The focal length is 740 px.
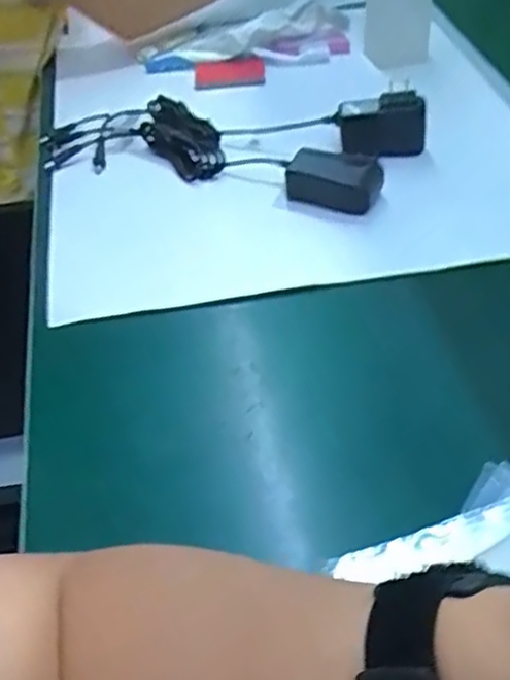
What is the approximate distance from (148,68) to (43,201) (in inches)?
9.66

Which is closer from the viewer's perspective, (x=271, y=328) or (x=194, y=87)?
(x=271, y=328)

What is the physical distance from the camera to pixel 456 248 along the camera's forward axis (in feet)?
2.060

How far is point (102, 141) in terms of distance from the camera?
2.260ft

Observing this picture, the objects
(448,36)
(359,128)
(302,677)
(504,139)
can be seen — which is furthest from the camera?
(448,36)

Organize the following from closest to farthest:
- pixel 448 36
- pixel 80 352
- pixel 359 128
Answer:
pixel 80 352
pixel 359 128
pixel 448 36

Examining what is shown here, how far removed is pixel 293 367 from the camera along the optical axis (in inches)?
22.55

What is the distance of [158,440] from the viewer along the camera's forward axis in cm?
59.2

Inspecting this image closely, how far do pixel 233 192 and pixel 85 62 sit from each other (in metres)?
0.323

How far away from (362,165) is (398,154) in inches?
2.69

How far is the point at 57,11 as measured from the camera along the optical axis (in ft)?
2.785

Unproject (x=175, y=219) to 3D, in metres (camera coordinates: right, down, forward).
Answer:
(-0.067, -0.099, 0.663)

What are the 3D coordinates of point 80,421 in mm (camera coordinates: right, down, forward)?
(-134, 65, 573)

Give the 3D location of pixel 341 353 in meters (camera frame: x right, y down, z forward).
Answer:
(0.067, 0.012, 0.569)

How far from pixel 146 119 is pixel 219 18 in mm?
259

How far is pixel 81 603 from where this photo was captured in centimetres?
26.1

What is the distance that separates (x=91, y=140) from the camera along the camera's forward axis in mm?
691

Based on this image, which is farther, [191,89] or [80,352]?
[191,89]

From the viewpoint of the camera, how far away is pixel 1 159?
0.841 metres

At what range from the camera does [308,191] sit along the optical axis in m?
0.612

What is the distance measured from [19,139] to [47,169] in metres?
0.204

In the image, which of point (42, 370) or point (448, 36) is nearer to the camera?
point (42, 370)

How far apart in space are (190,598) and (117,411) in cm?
33.8
